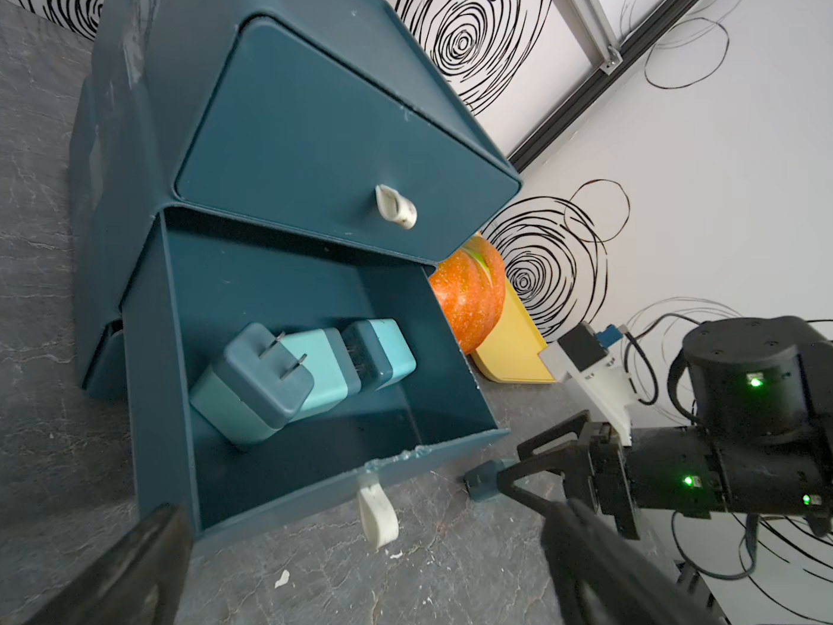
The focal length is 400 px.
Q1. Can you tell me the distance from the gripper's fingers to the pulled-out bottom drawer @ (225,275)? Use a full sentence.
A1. The pulled-out bottom drawer @ (225,275) lies roughly 182 mm from the fingertips.

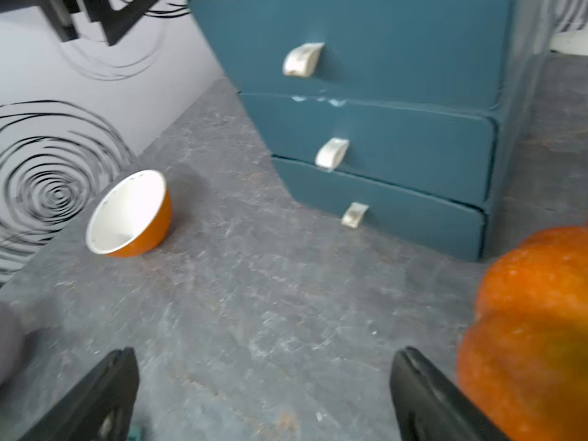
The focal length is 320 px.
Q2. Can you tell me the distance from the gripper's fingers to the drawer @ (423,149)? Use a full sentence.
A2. The drawer @ (423,149) lies roughly 155 mm from the fingertips.

